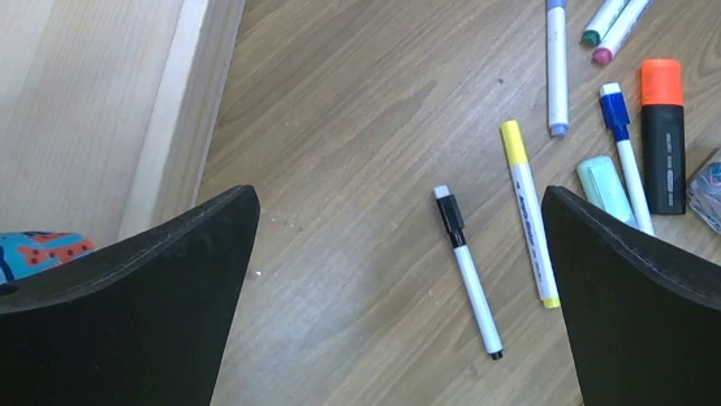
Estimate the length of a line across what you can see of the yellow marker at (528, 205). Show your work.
Physical size ≈ 12.2 cm
Edge pixels: (509, 121), (552, 307)
Size in pixels = √((552 − 509)² + (307 − 121)²) = 191 px
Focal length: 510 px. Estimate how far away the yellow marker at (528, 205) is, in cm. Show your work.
Distance from the camera = focal length × physical size ÷ size in pixels = 510 × 12.2 ÷ 191 = 32.6 cm
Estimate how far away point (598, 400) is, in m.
0.106
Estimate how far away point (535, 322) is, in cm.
32.2
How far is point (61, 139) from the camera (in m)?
0.345
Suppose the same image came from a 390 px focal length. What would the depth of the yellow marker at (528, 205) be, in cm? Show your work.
Distance from the camera = focal length × physical size ÷ size in pixels = 390 × 12.2 ÷ 191 = 24.9 cm
